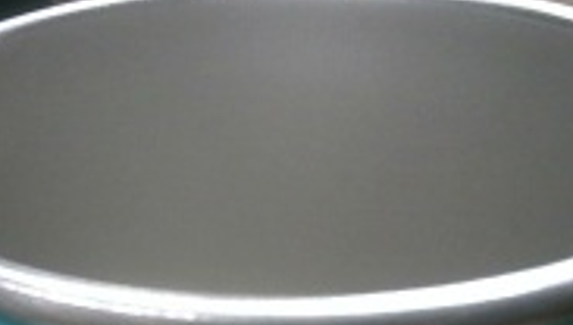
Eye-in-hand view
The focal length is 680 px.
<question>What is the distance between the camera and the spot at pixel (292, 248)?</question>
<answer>135 mm</answer>
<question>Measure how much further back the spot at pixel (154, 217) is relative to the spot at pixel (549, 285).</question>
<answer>80 mm</answer>
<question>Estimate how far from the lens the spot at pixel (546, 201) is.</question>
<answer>97 mm</answer>
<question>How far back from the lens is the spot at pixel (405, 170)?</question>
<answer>120 mm</answer>
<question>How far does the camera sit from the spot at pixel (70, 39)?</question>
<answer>103 mm</answer>
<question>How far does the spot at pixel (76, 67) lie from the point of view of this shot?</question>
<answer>105 mm</answer>
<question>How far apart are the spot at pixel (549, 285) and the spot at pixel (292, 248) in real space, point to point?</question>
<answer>92 mm</answer>
